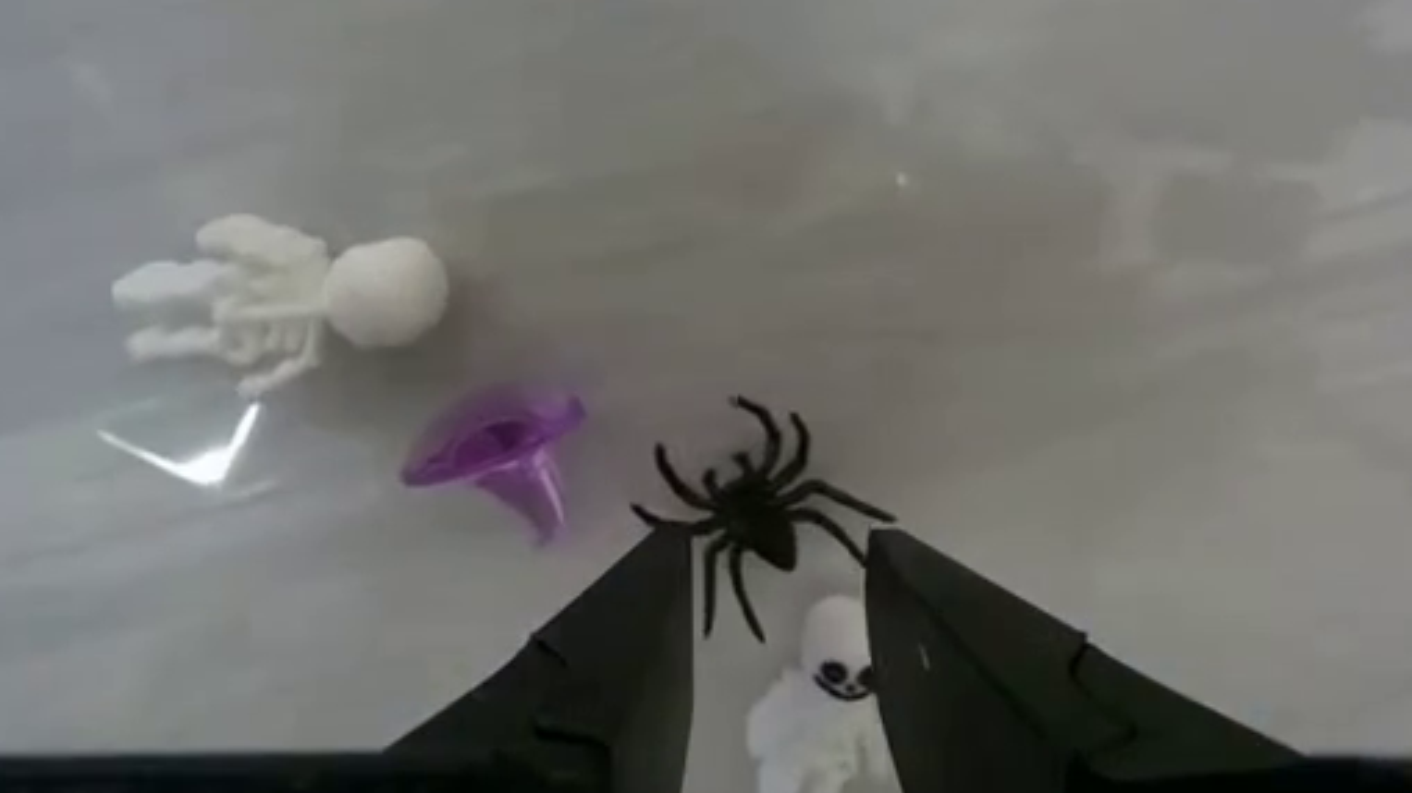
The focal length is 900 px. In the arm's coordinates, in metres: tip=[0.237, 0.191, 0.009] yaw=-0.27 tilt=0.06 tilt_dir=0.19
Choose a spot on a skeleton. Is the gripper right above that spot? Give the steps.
Skeleton: pixel (278, 298)
Where the gripper would land: (770, 516)
Error right in the image ≈ -0.060 m
Error up in the image ≈ 0.032 m
Image right, in the arm's axes = (cos(yaw), sin(yaw)) = (cos(-0.27), sin(-0.27)) = (0.964, -0.267)
Image up, in the arm's axes = (-sin(yaw), cos(yaw)) = (0.267, 0.964)
Move = error right × image right + error up × image up = -0.060 × (0.964, -0.267) + 0.032 × (0.267, 0.964) = (-0.049, 0.047) m
New position = tip + move = (0.237, 0.191) + (-0.049, 0.047) = (0.188, 0.238) m
Distance to move = √((-0.049)² + 0.047²) = 0.068 m
Lined up (within 0.02 m)? 0.068 ≥ 0.02, so no
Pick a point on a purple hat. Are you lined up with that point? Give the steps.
Purple hat: pixel (500, 445)
Where the gripper would land: (770, 516)
Error right in the image ≈ -0.035 m
Error up in the image ≈ 0.011 m
Image right, in the arm's axes = (cos(yaw), sin(yaw)) = (cos(-0.27), sin(-0.27)) = (0.964, -0.267)
Image up, in the arm's axes = (-sin(yaw), cos(yaw)) = (0.267, 0.964)
Move = error right × image right + error up × image up = -0.035 × (0.964, -0.267) + 0.011 × (0.267, 0.964) = (-0.031, 0.020) m
New position = tip + move = (0.237, 0.191) + (-0.031, 0.020) = (0.206, 0.211) m
Distance to move = √((-0.031)² + 0.020²) = 0.037 m
Lined up (within 0.02 m)? 0.037 ≥ 0.02, so no
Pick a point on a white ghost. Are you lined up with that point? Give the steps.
White ghost: pixel (814, 719)
Where the gripper would land: (770, 516)
Error right in the image ≈ 0.006 m
Error up in the image ≈ -0.028 m
Image right, in the arm's axes = (cos(yaw), sin(yaw)) = (cos(-0.27), sin(-0.27)) = (0.964, -0.267)
Image up, in the arm's axes = (-sin(yaw), cos(yaw)) = (0.267, 0.964)
Move = error right × image right + error up × image up = 0.006 × (0.964, -0.267) + (-0.028) × (0.267, 0.964) = (-0.002, -0.029) m
New position = tip + move = (0.237, 0.191) + (-0.002, -0.029) = (0.235, 0.162) m
Distance to move = √((-0.002)² + (-0.029)²) = 0.029 m
Lined up (within 0.02 m)? 0.029 ≥ 0.02, so no
